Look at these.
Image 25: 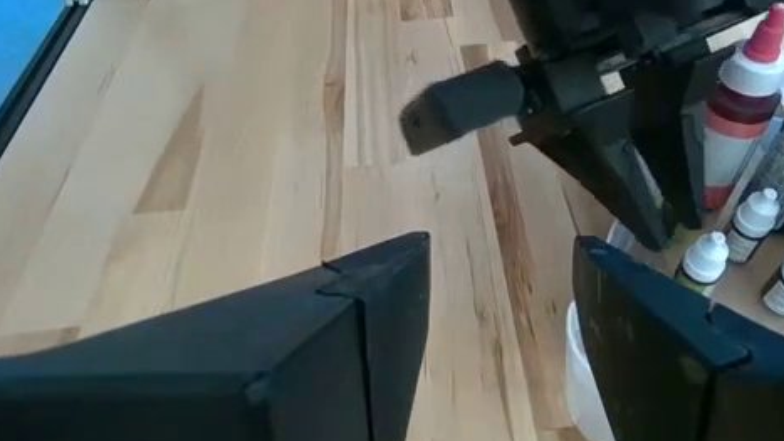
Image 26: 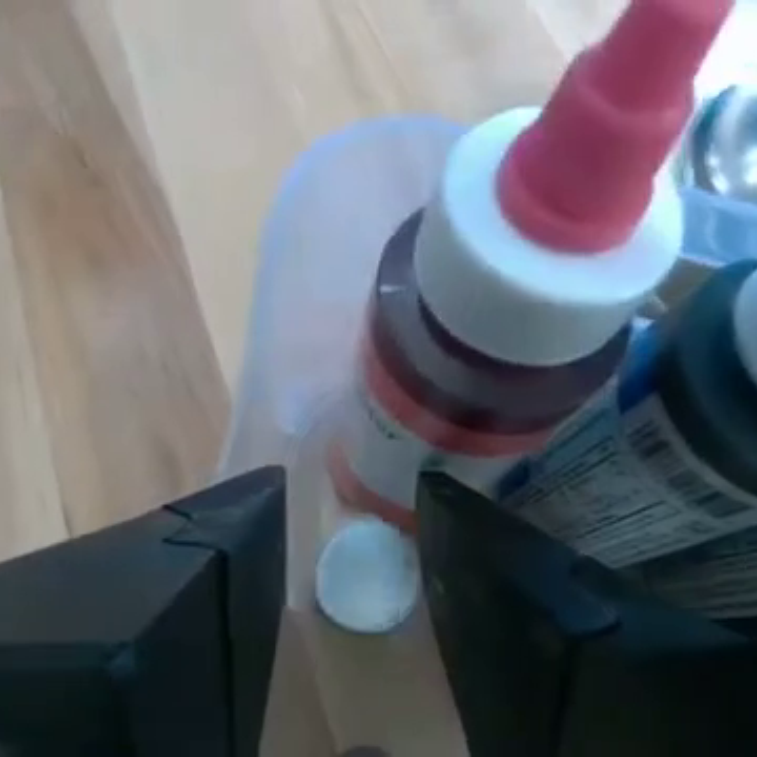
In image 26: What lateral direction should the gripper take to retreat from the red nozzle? left
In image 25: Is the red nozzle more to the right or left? right
